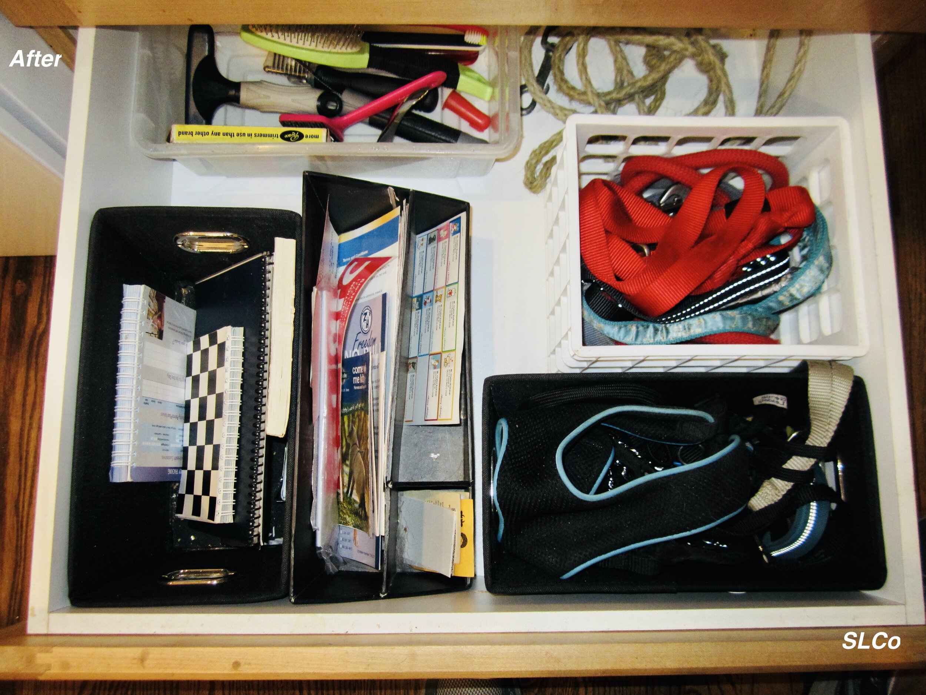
Input: Does the width of the black fabric divider box near (439, 438) exceed 30 centimetres?
Output: No.
Input: Planning a pinch grasp on the white plastic basket near (684, 136): how wide is it?
Output: 22.7 centimetres.
Input: Please tell me how long the clear plastic storage bin near (312, 156) is.
Output: 30.5 centimetres.
Input: how big is the spiral bound notebook near (254, 317) lengthwise
Output: 21.0 centimetres.
Input: What would the black fabric divider box near (439, 438) measure tip to tip?
Output: 29.4 centimetres.
